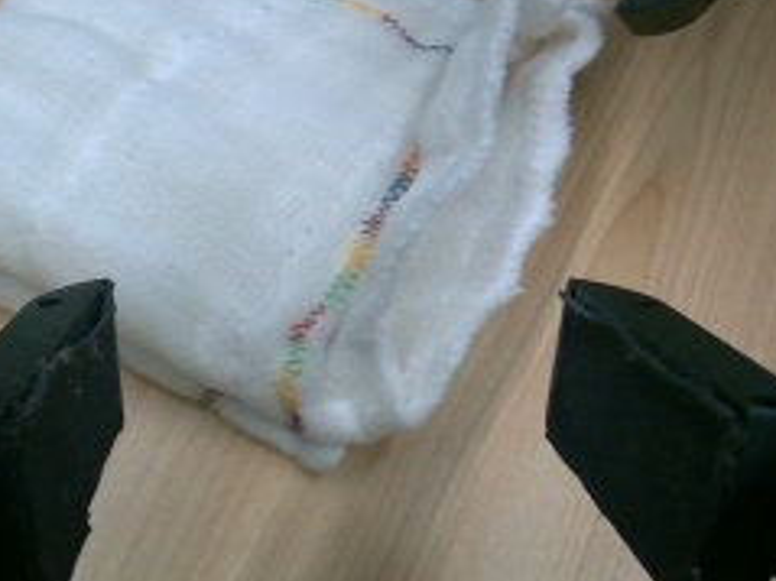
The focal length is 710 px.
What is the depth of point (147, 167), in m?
0.15
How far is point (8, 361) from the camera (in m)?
0.08
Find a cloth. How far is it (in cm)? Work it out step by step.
Location: (248, 134)
Edge pixels: (2, 4), (516, 267)
Span in pixels = √((516 − 2)² + (267 − 4)²) = 577 px
Real span ≈ 13.1 cm
Distance = focal length × real span / span in pixels = 710 × 13.1 / 577 = 16.1 cm
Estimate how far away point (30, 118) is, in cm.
14.7
